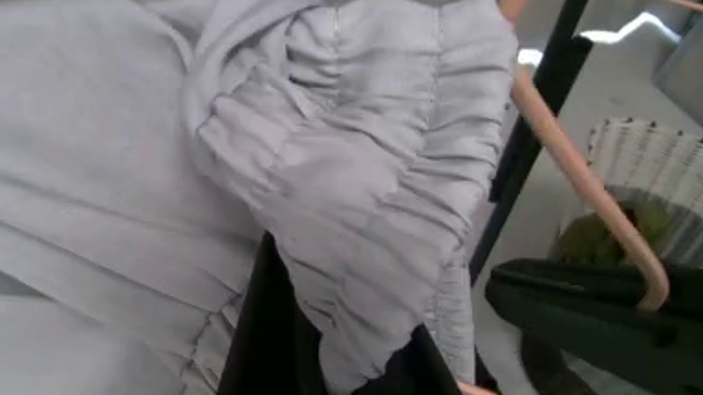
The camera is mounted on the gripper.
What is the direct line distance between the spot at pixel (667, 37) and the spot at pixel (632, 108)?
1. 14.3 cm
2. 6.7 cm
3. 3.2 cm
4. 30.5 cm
4
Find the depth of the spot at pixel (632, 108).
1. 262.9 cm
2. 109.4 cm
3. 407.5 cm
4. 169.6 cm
4
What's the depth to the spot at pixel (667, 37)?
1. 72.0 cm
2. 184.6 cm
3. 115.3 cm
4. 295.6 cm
2
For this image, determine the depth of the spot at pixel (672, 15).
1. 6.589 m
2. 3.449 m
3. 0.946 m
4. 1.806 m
4
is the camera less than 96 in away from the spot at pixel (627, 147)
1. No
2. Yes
2
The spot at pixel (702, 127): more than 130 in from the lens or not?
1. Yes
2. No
2
